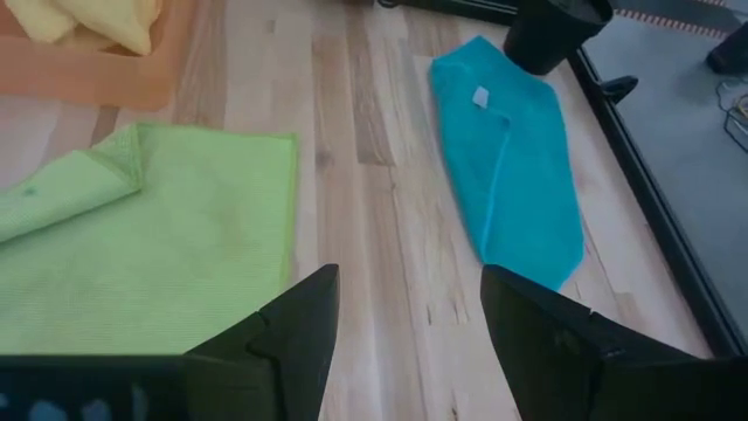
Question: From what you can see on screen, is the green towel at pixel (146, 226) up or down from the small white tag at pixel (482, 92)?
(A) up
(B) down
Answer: B

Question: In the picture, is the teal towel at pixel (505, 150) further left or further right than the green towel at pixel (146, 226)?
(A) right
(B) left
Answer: A

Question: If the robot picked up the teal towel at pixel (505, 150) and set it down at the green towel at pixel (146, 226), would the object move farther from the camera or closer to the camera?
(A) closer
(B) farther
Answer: A

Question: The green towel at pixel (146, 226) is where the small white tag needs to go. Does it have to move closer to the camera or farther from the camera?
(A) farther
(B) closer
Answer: B

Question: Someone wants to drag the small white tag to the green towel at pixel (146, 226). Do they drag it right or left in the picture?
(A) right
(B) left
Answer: B

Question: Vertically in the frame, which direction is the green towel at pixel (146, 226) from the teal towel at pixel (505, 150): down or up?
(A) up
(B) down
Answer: B

